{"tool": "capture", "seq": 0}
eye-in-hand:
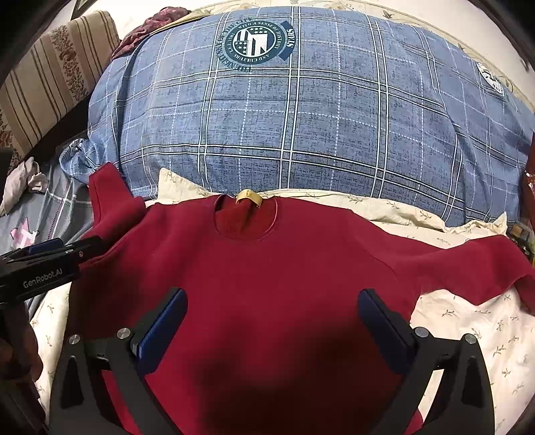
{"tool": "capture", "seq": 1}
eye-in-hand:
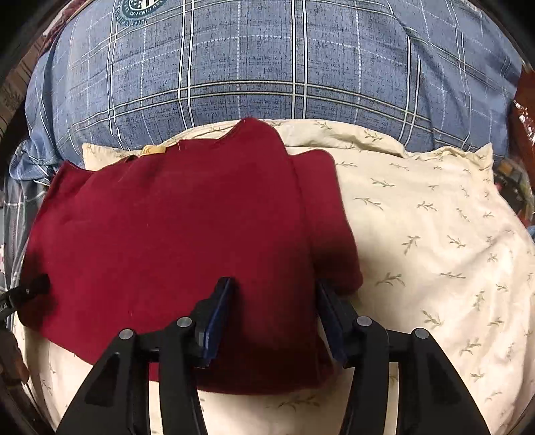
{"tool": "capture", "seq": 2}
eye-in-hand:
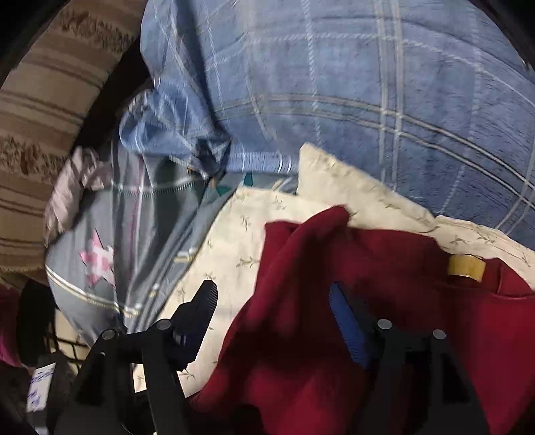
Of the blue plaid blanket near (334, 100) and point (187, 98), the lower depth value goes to the blue plaid blanket near (334, 100).
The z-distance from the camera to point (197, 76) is 0.223 meters.
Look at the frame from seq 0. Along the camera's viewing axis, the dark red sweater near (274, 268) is 0.200 meters out.
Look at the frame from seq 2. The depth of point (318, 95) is 0.159 meters.
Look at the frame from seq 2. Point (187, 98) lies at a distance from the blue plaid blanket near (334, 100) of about 0.229 meters.
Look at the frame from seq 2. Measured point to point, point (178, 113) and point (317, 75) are 0.235 meters apart.
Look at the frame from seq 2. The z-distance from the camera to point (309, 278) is 0.145 meters.
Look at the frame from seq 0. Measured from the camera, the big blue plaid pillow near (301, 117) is 0.290 meters away.
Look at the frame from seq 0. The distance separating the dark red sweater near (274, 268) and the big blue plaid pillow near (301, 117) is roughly 0.236 meters.
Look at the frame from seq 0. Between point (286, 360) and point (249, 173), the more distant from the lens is point (249, 173).
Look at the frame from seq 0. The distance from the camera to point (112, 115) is 0.322 meters.
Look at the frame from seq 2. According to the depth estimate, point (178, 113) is 0.274 meters from the camera.
